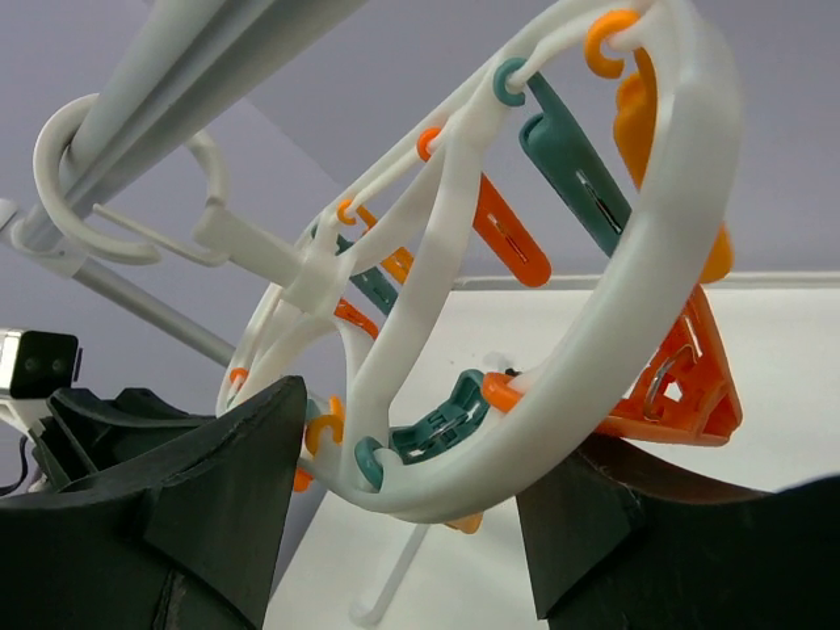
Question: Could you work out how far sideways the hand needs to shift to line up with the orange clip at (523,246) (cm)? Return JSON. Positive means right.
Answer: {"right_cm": 4}

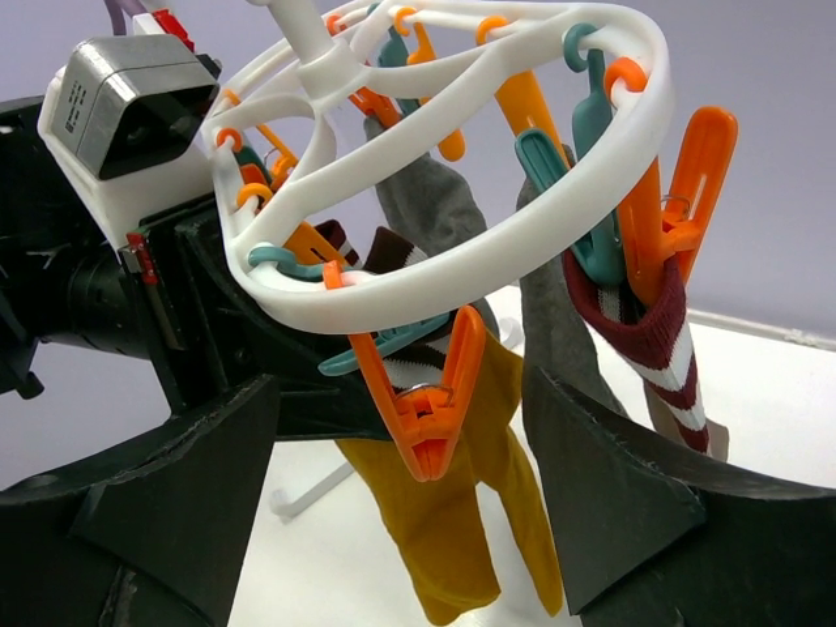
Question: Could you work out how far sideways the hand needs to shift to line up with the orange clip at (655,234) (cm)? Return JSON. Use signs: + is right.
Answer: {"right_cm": 7}

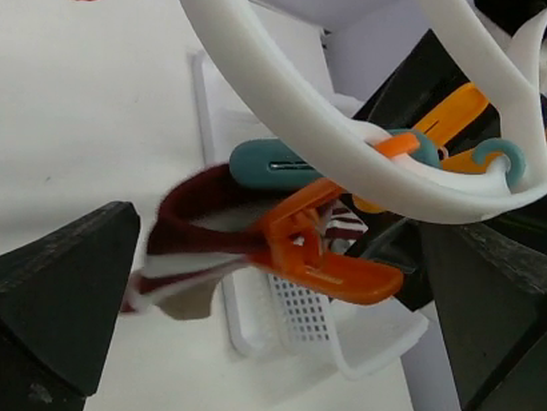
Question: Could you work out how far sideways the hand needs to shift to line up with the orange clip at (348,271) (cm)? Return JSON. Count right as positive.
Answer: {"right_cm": 2}

